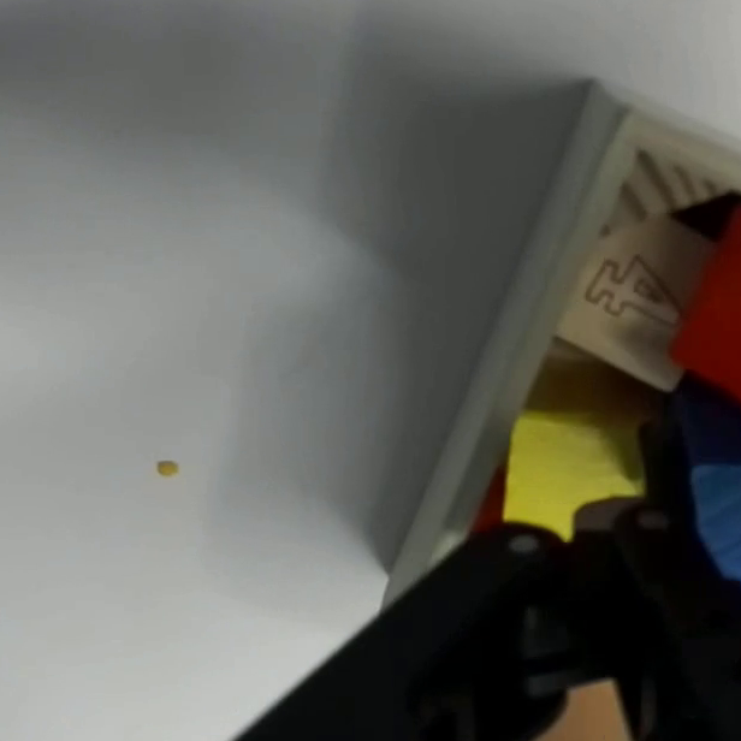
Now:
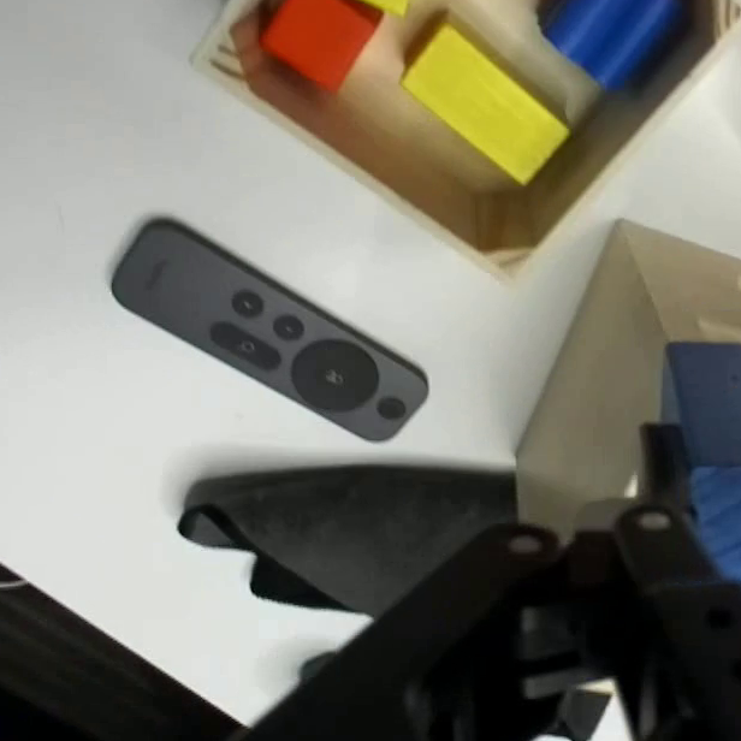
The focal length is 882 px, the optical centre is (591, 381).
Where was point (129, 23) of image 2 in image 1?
[257, 609]
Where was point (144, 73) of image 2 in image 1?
[291, 661]
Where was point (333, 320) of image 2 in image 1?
out of view
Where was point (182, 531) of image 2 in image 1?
out of view
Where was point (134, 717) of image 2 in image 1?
out of view
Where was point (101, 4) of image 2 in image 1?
[216, 598]
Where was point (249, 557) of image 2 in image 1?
out of view
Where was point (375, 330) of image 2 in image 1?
out of view
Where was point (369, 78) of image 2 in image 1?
hidden
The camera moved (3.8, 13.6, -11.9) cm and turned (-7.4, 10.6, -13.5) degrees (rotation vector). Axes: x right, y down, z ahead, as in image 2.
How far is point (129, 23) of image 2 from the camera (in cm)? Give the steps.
Same point in image 1: (257, 609)
Lens distortion: small
With the camera's turn undone = (257, 609) rotated by (7.4, -10.6, 13.5) degrees = (29, 398)
Shift in y = 398 - 23 = 375 px
Pixels from centre = 398 - 381 = 17 px
Depth = (focal length * move down - pixels from centre * move ahead) / shift = (882 * 13.6 - 17 * (-11.9)) / 375 = (11995.2 - (-202.3)) / 375 = 12197.5 / 375 = 32.5 cm
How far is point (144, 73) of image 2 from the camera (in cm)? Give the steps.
Same point in image 1: (291, 661)
Lens distortion: small
With the camera's turn undone = (291, 661) rotated by (7.4, -10.6, 13.5) degrees = (58, 459)
Shift in y = 459 - 73 = 386 px
Pixels from centre = 459 - 381 = 78 px
Depth = (focal length * move down - pixels from centre * move ahead) / shift = (882 * 13.6 - 78 * (-11.9)) / 386 = (11995.2 - (-928.2)) / 386 = 12923.4 / 386 = 33.5 cm
